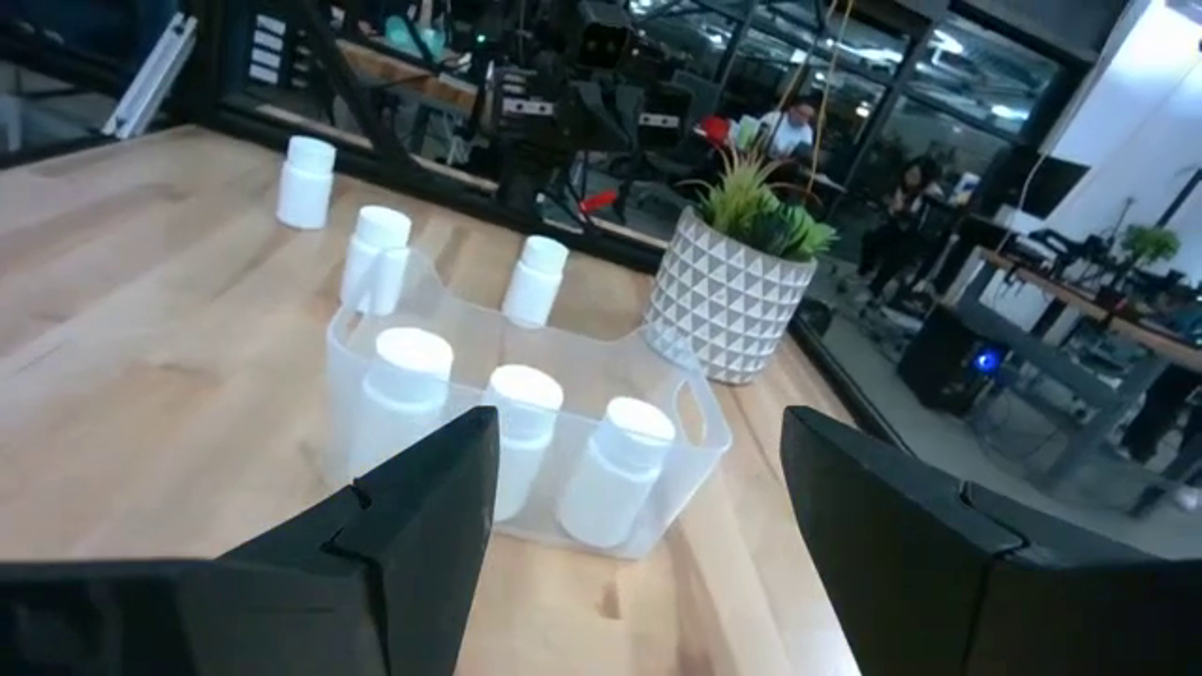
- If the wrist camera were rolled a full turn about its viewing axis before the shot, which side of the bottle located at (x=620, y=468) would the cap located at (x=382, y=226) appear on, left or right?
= left
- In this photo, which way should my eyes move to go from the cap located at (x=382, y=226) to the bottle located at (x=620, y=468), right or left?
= right
